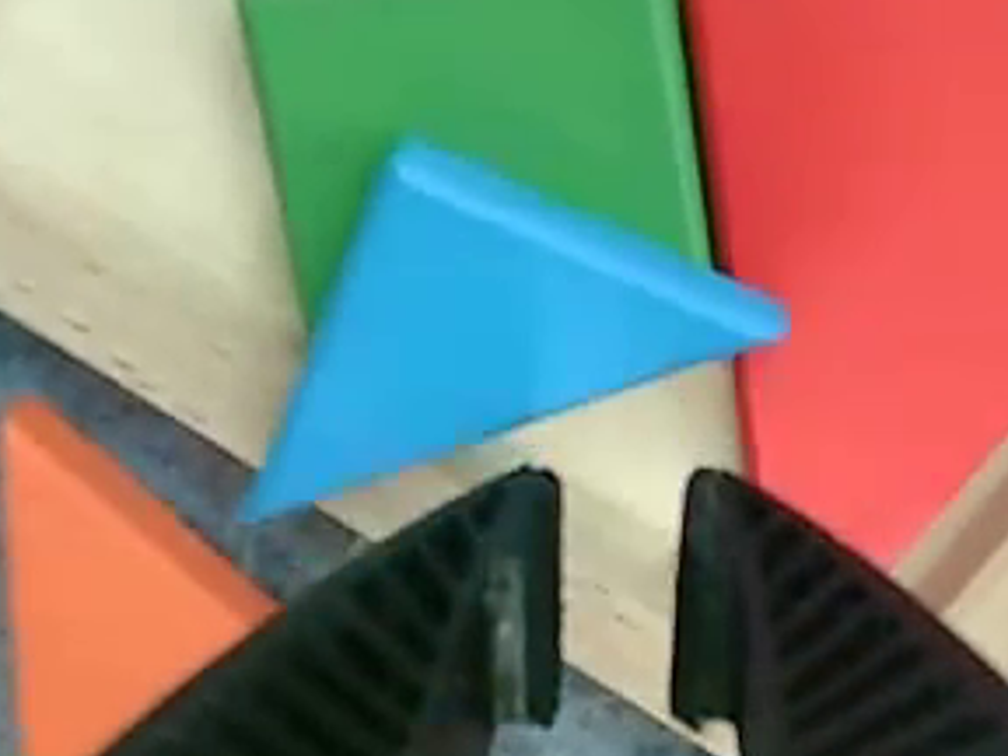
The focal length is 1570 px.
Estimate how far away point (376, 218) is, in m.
0.124
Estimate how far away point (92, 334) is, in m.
0.136
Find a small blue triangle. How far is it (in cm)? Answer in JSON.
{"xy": [495, 306], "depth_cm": 12.6}
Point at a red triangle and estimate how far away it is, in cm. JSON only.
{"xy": [978, 106], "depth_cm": 13.0}
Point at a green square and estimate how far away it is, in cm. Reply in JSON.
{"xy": [533, 61], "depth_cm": 12.9}
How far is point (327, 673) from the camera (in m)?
0.096
